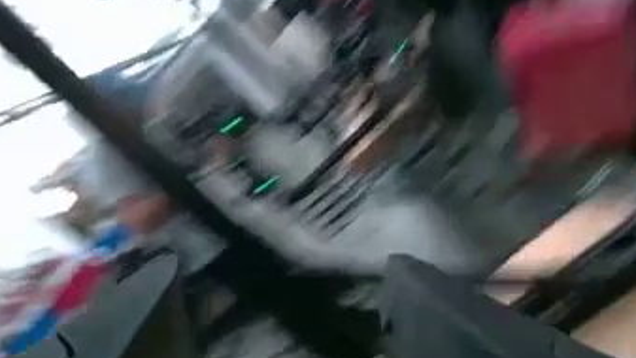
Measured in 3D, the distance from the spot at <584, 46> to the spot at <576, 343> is 0.240 m.
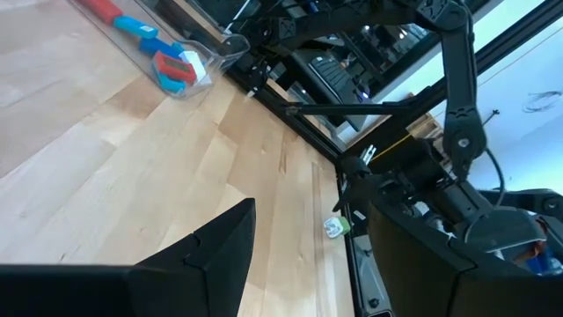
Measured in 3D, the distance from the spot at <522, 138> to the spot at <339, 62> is 2.721 m.
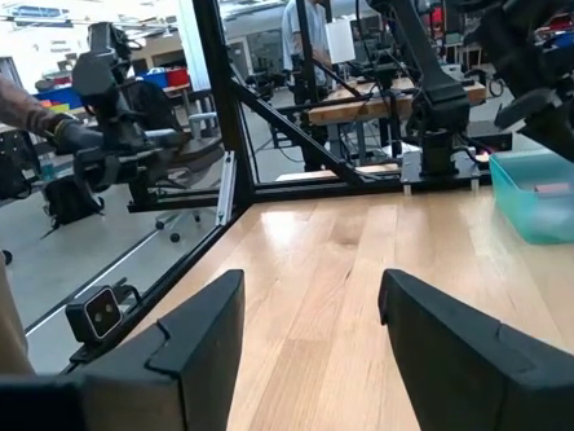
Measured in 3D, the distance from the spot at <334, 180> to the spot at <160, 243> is 2.512 m.
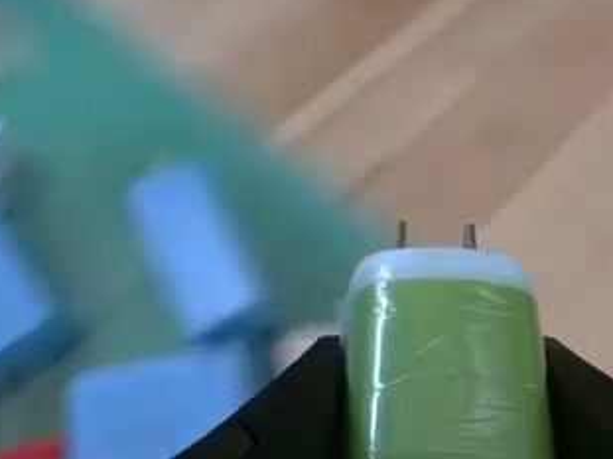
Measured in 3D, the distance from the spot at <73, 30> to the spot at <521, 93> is 0.206 m.
